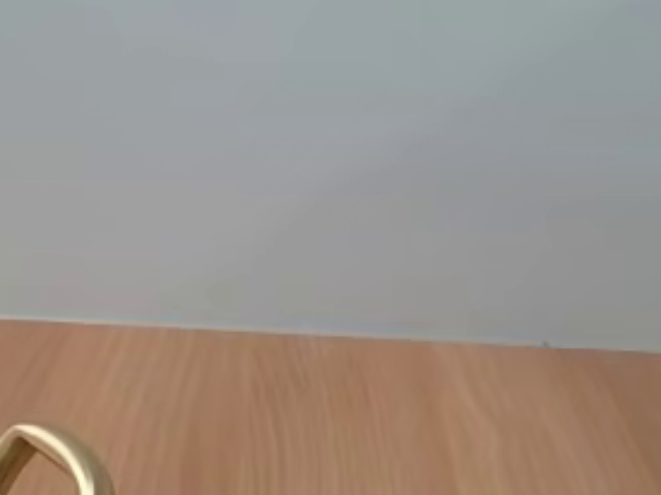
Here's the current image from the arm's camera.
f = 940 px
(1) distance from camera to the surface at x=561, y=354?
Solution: Around 49.9 centimetres.
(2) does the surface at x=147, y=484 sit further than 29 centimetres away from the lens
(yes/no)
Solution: Yes
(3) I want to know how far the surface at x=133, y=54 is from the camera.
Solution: Estimated at 44.1 centimetres.
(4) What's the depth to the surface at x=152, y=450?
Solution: Around 39.1 centimetres.
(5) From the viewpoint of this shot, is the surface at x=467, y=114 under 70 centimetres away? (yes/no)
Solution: Yes
